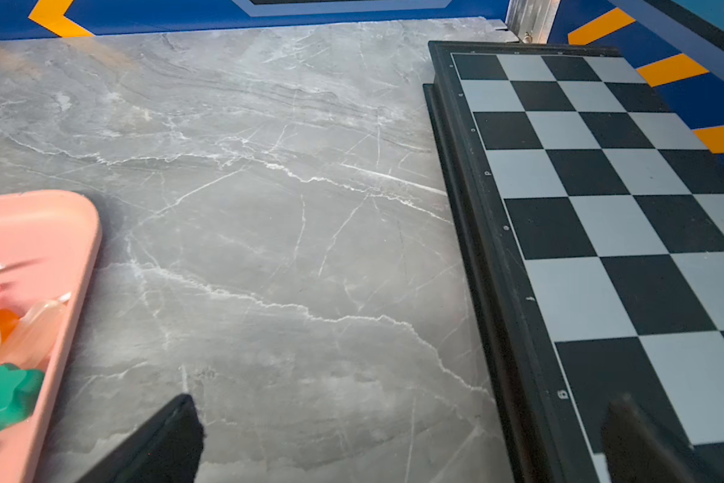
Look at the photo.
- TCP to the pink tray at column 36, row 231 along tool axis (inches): 4.6
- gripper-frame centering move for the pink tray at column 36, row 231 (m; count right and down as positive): [-0.192, 0.028]
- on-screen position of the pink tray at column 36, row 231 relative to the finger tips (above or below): above
